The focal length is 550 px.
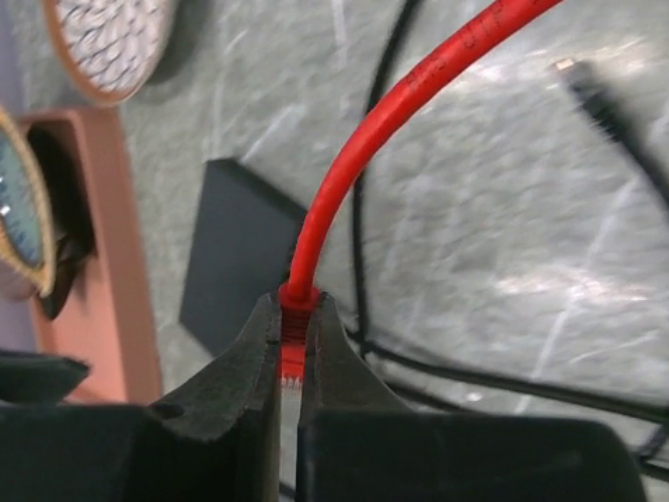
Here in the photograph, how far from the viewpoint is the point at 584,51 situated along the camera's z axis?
251 millimetres

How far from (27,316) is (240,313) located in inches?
18.01

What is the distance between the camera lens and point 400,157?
0.328m

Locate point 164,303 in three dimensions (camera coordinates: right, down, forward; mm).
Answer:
(-167, 52, 539)

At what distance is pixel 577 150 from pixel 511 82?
47 mm

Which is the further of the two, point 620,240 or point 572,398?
point 572,398

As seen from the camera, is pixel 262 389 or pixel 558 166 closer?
pixel 262 389

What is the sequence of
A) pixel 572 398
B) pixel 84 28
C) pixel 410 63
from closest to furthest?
1. pixel 572 398
2. pixel 410 63
3. pixel 84 28

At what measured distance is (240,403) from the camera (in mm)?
78

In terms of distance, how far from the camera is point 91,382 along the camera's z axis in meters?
0.668

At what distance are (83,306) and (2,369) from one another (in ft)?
1.336

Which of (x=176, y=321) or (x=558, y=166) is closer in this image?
(x=558, y=166)

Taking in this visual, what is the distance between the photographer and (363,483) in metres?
0.032

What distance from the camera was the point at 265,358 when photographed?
98mm

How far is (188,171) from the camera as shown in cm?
46.7

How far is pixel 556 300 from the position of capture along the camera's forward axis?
11.25 inches

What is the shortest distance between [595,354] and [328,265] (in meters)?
0.176

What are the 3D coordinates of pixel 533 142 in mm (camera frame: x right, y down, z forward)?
(99, -54, 275)

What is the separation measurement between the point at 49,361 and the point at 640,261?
0.899 ft

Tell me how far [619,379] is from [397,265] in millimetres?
135

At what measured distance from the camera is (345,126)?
34.9 centimetres

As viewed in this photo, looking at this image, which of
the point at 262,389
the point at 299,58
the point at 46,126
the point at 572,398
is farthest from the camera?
the point at 46,126

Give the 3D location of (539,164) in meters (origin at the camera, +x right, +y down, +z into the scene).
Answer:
(0.102, -0.043, 0.276)
